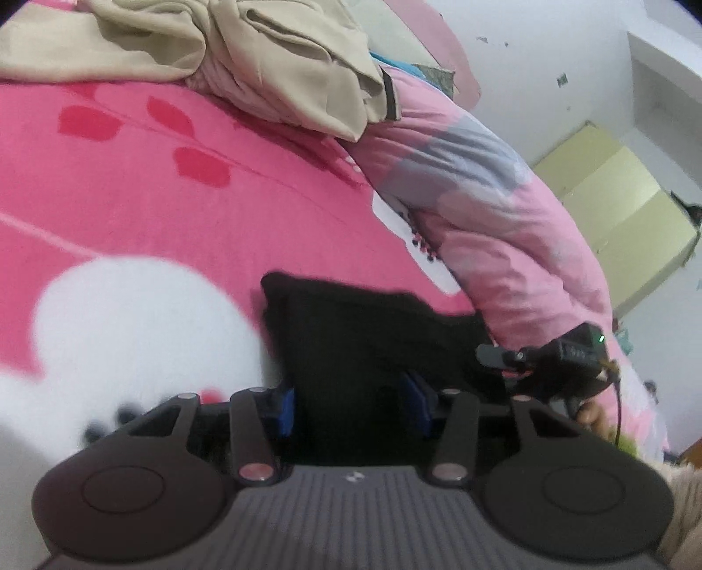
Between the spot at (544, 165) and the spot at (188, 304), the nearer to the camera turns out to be the spot at (188, 304).
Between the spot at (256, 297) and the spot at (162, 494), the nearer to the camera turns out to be the spot at (162, 494).
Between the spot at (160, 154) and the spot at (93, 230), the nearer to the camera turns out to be the spot at (93, 230).
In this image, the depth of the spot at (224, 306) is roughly 145 mm.
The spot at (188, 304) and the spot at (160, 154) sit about 111 mm from each other.
